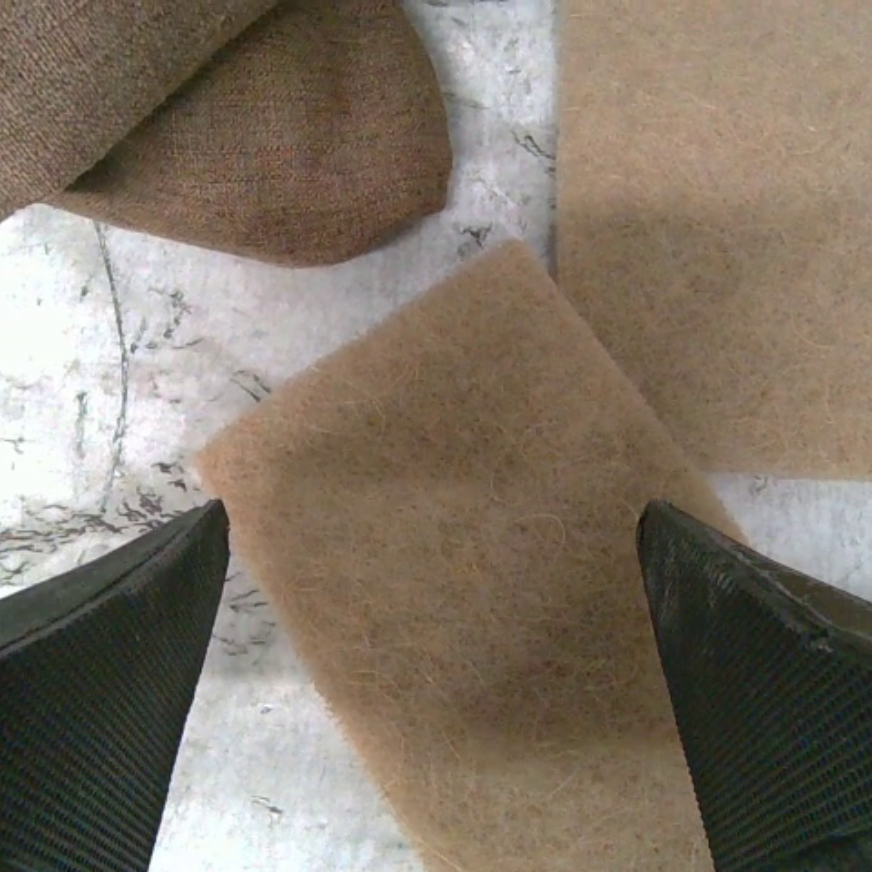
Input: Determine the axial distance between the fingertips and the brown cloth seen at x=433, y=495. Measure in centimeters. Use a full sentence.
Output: The brown cloth seen at x=433, y=495 lies ahead of the gripper tips, along the gripper axis, by 1.5cm.
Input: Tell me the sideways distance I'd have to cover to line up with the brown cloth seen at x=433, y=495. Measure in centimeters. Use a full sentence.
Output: Taken left-right from the claw, the brown cloth seen at x=433, y=495 is located 0.3cm to the right.
